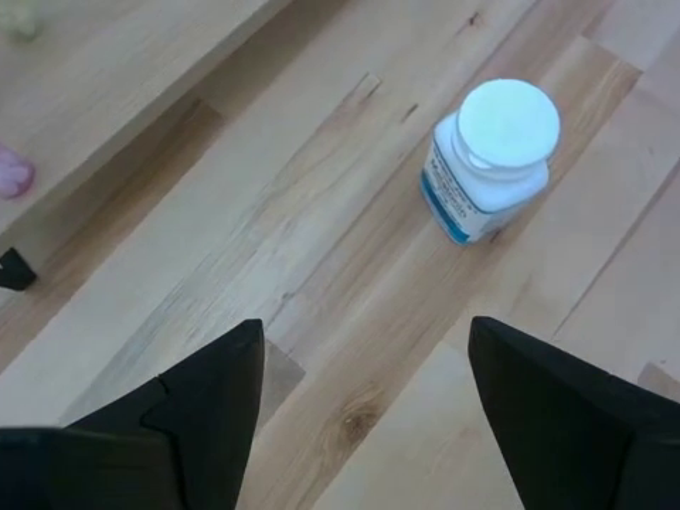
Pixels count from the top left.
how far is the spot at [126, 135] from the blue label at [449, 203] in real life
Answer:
Approximately 6.7 inches.
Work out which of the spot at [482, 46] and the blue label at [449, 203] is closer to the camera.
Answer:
The blue label at [449, 203].
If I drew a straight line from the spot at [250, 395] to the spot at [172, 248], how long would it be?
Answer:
Approximately 7.6 inches.
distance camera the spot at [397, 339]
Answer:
Approximately 9.6 inches.
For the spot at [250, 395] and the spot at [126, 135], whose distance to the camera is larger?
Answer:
The spot at [126, 135].
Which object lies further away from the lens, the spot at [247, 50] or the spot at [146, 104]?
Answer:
The spot at [247, 50].
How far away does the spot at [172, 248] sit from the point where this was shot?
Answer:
Approximately 10.3 inches.
